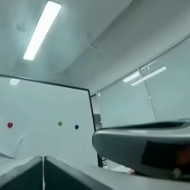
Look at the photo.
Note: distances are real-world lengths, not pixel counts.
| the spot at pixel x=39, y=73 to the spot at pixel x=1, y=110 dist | 307 cm |
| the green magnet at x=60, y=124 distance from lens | 79 cm |
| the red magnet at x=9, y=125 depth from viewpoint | 55 cm |
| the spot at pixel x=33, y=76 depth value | 340 cm |
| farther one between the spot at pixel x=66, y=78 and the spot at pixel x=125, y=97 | The spot at pixel x=66, y=78 |
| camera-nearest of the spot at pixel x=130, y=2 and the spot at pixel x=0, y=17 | The spot at pixel x=0, y=17 |
